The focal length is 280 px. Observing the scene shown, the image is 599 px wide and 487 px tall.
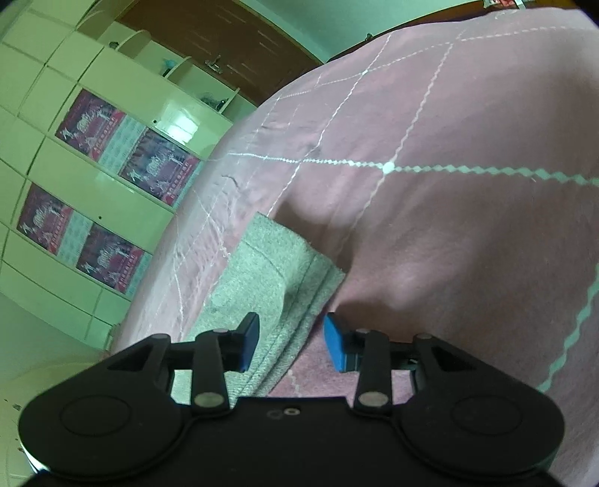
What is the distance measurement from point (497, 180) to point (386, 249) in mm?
69

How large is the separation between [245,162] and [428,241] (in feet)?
1.43

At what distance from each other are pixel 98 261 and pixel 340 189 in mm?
2075

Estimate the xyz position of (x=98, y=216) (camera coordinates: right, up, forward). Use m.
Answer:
(-1.363, 0.289, 1.598)

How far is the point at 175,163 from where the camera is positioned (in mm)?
1733

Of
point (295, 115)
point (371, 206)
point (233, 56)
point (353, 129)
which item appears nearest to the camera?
point (371, 206)

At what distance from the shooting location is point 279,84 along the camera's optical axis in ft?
7.52

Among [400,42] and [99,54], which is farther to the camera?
[99,54]

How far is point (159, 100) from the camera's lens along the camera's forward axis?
1537mm

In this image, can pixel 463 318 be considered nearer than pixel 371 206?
Yes

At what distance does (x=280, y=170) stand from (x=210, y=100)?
215.0cm

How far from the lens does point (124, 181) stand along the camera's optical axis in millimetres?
1616

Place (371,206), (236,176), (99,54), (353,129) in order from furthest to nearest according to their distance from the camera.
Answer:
1. (99,54)
2. (236,176)
3. (353,129)
4. (371,206)

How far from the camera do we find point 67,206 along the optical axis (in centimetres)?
146.8

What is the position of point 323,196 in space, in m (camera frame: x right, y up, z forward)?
(0.024, 0.050, 0.222)

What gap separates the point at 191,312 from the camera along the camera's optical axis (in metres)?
0.38

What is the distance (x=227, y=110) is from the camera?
194.2cm

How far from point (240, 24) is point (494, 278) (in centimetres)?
294.4

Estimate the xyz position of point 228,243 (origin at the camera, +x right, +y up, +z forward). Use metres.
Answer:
(-0.088, 0.019, 0.368)

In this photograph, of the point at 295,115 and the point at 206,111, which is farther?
the point at 206,111

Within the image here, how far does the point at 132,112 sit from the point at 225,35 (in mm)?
1242

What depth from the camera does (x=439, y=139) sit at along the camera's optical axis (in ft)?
0.46

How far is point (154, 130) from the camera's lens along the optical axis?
5.234ft
